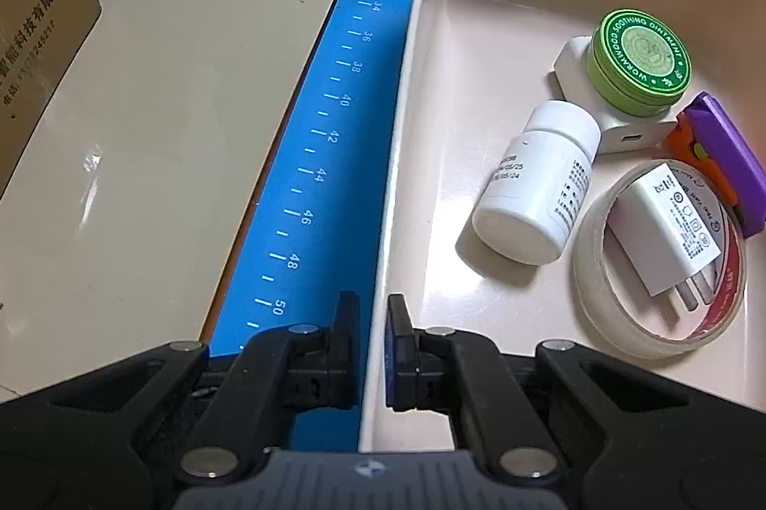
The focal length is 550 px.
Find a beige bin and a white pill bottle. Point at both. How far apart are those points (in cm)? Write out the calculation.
Beige bin: pixel (756, 46), depth: about 23.6 cm
White pill bottle: pixel (525, 213), depth: about 18.9 cm
Offset in the image plane: about 17.5 cm
Depth offset = 23.6 - 18.9 = 4.7 cm
Distance = sqrt(offset in the image plane^2 + depth offset^2) = sqrt(17.5^2 + 4.7^2) = 18.1 cm
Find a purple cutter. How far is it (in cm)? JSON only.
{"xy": [716, 131], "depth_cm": 21.2}
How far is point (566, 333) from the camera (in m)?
0.20
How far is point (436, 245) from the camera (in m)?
0.21
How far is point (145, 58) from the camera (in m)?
0.78
